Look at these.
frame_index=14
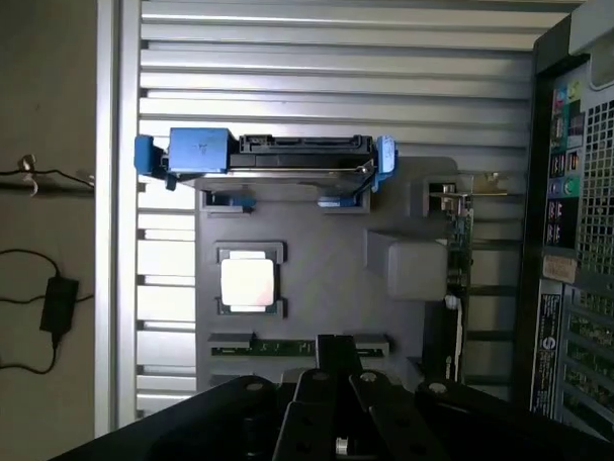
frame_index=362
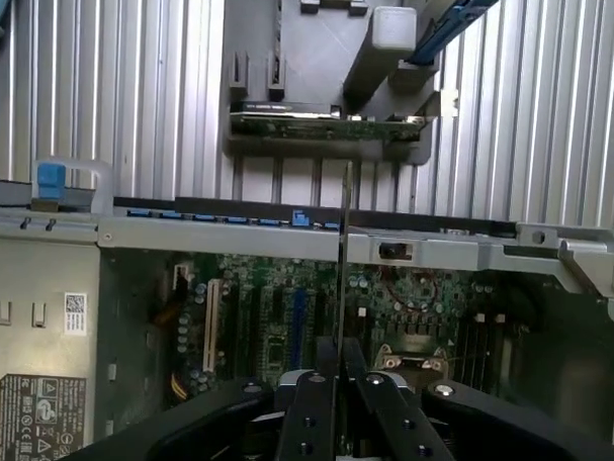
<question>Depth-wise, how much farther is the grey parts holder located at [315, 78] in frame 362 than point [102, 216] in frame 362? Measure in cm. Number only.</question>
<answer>16.2</answer>
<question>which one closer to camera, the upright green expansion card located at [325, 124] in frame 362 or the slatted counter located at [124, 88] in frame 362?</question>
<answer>upright green expansion card</answer>
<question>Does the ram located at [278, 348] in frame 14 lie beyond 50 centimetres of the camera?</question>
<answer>No.</answer>
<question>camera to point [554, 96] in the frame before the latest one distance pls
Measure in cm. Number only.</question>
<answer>30.8</answer>
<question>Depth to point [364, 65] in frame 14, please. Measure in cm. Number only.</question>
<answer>33.4</answer>
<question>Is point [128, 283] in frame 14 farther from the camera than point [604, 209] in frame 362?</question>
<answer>No.</answer>
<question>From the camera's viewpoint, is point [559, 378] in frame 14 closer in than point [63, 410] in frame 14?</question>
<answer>Yes.</answer>
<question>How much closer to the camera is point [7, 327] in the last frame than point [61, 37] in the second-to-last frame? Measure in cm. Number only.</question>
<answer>95.3</answer>
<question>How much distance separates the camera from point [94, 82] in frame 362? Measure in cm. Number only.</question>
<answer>38.4</answer>
